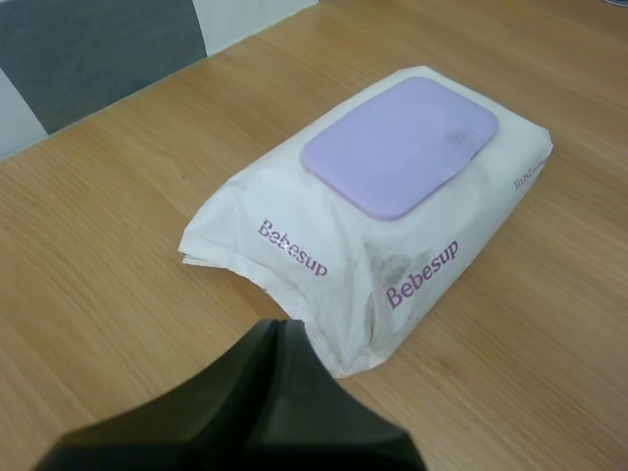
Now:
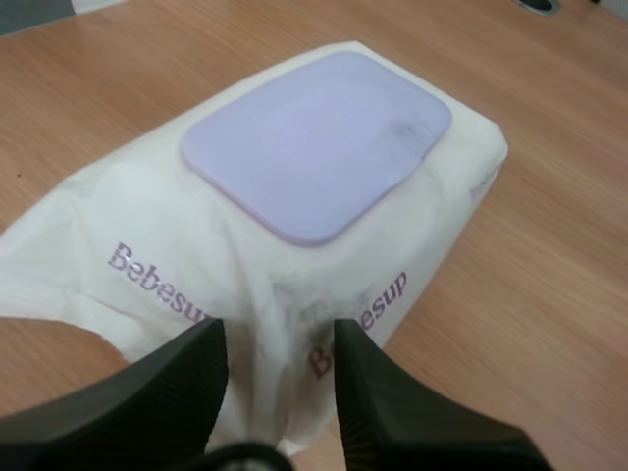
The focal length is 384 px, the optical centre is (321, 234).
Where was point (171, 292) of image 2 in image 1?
[296, 250]
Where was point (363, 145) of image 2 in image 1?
[426, 151]
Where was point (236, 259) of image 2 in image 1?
[340, 228]
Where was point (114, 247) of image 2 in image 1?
[261, 222]
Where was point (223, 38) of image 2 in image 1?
[315, 63]
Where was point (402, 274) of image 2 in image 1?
[454, 242]
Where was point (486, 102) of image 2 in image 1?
[549, 101]
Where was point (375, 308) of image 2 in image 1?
[433, 265]
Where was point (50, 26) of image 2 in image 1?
[192, 68]
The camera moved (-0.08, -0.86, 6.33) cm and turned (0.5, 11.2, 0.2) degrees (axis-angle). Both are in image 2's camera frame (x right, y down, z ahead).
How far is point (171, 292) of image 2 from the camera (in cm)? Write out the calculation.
Same point in image 1: (296, 250)
Lens distortion: small
Corrected for the turn = (296, 250) rotated by (-0.5, -11.2, -0.2) degrees = (219, 254)
Shift in x = 219 - 171 = 48 px
Pixels from centre = 219 - 321 = -102 px
Depth = (focal length · move right - pixels from centre · move ahead) / shift = (384 · (-0.08) - (-102) · 6.33) / 48 = (-30.72 - (-645.66)) / 48 = 614.94 / 48 = 12.8 cm
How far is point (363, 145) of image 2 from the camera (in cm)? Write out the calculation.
Same point in image 1: (426, 151)
Lens distortion: small
Corrected for the turn = (426, 151) rotated by (-0.5, -11.2, -0.2) degrees = (348, 157)
Shift in x = 348 - 363 = -15 px
Pixels from centre = 348 - 321 = 27 px
Depth = (focal length · move right - pixels from centre · move ahead) / shift = (384 · (-0.08) - 27 · 6.33) / (-15) = (-30.72 - 170.91) / (-15) = -201.63 / (-15) = 13.4 cm
